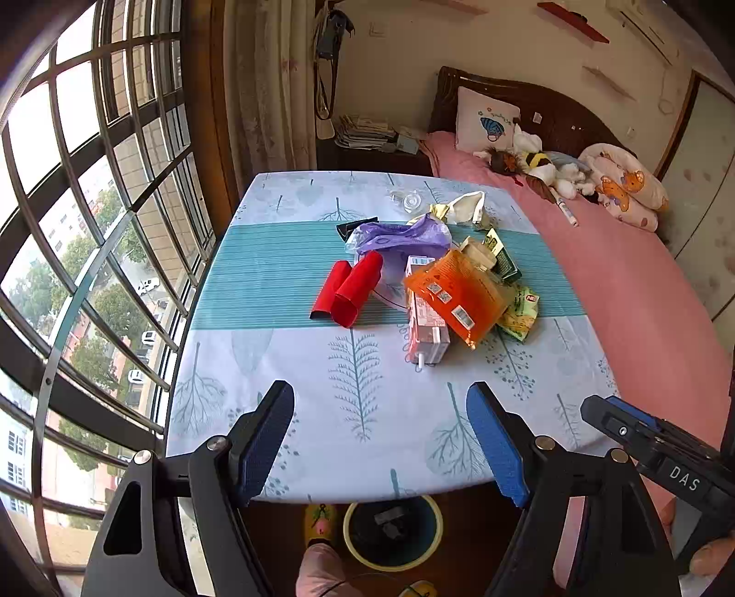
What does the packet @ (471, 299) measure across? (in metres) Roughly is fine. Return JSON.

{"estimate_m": 0.10}

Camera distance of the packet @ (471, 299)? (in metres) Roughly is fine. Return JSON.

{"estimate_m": 0.32}

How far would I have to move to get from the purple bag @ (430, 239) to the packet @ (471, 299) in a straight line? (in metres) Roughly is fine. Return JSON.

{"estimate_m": 0.13}

